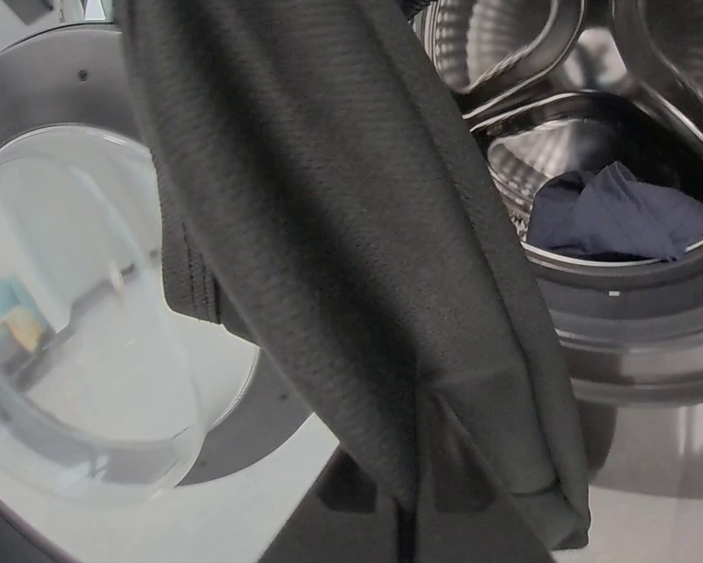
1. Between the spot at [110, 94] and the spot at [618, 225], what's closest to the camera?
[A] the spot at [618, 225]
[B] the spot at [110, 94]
B
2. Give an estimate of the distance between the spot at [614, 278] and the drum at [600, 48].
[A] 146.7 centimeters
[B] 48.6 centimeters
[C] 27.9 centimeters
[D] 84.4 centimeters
C
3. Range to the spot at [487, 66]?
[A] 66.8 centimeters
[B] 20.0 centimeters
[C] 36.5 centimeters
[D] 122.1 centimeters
C
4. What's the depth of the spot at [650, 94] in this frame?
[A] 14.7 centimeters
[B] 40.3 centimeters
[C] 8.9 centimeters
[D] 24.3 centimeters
D
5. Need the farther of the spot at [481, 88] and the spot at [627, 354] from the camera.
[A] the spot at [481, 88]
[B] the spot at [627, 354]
A
